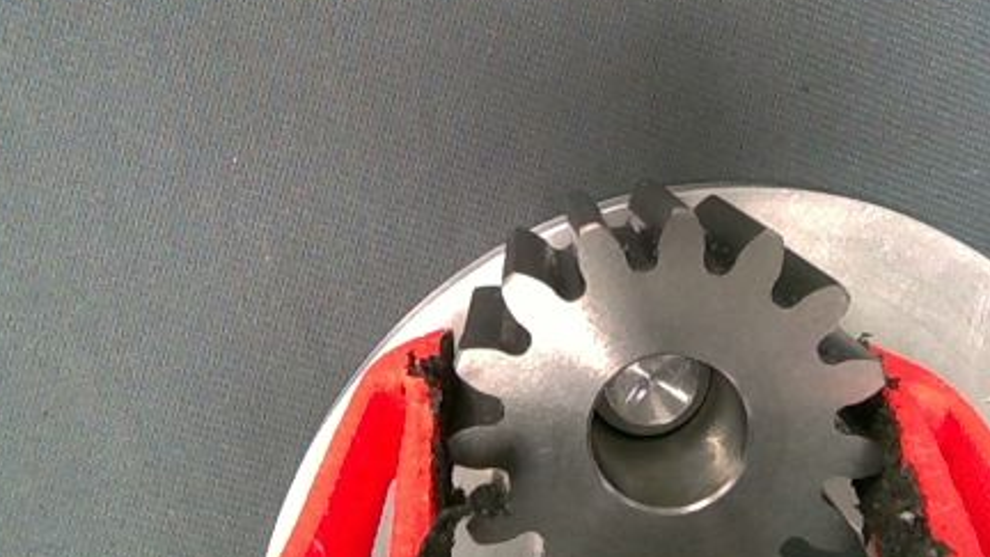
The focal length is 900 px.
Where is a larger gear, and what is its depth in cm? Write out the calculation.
Pixel: (681, 510)
Edges: (468, 402), (838, 422)
Size in pixels = sqrt((838 - 468)^2 + (422 - 402)^2) = 371 px
True size ≈ 3.5 cm
Distance from the camera = focal length * true size / size in pixels = 900 * 3.5 / 371 = 8.5 cm
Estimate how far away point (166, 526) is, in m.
0.130
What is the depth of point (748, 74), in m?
0.136
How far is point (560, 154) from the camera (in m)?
0.133
